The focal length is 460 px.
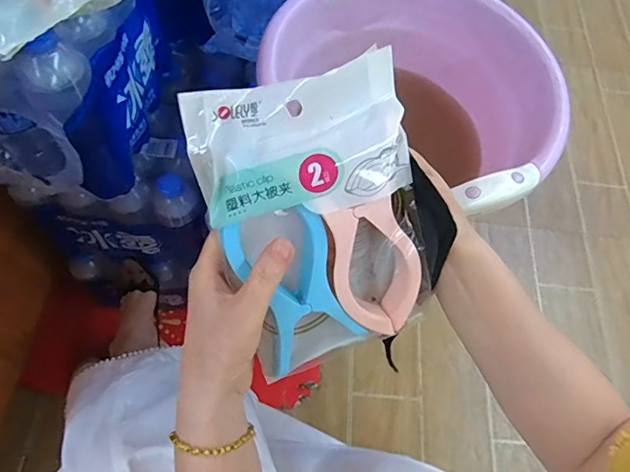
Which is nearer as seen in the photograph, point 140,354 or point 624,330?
point 140,354

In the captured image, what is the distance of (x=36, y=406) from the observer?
884 millimetres

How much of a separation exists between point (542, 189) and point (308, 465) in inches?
40.89

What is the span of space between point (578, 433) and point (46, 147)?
572mm

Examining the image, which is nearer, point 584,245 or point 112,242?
point 112,242

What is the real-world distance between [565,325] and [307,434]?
0.806 metres

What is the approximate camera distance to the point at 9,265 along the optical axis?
734 millimetres

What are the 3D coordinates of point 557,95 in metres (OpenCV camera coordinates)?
(0.275, -0.160, 0.523)

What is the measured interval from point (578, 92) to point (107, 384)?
147.5 cm

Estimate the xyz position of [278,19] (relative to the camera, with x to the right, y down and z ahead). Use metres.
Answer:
(-0.041, -0.243, 0.518)

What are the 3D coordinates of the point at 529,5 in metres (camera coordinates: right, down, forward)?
(0.730, -0.786, 1.567)

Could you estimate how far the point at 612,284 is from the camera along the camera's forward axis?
46.01 inches

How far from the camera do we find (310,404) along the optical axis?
0.953 meters

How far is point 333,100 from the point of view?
0.271m

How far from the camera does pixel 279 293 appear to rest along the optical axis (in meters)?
0.305

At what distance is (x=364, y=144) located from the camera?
0.275 meters

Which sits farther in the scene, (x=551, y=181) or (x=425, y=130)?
(x=551, y=181)

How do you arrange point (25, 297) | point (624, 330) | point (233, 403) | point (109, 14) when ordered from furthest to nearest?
point (624, 330) → point (25, 297) → point (109, 14) → point (233, 403)

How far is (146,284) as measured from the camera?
2.570 feet

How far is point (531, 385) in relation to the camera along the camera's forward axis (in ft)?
1.183

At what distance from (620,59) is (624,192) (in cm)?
50.8

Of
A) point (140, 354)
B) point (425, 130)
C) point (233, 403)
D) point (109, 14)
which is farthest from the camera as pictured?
point (425, 130)

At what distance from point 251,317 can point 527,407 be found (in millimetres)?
247
